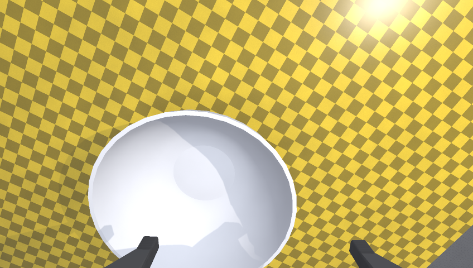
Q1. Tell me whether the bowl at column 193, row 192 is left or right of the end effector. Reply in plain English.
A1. To grasp the bowl, the jaws have to slide left.

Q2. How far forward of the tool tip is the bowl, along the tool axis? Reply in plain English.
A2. Ignoring sideways offset, the bowl is ahead of the fingertips along the gripper's axis by 0.098 m.

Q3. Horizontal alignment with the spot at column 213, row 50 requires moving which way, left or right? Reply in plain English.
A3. In this image, the spot at column 213, row 50 sits on the gripper's left.

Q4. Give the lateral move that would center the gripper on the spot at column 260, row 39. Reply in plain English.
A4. To be in line with the spot at column 260, row 39, the fingertips should slide 0.009 m to the right.

